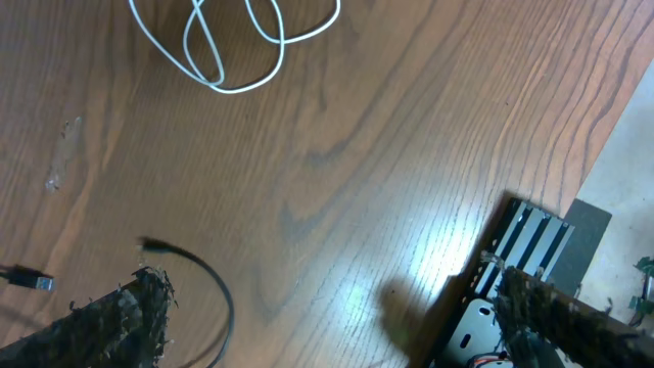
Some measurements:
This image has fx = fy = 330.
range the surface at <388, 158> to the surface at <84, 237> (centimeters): 33
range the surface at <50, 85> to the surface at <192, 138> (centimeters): 15
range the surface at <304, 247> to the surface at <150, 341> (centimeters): 26
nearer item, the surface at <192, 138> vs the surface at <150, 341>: surface at <150, 341>
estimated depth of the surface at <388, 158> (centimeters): 33
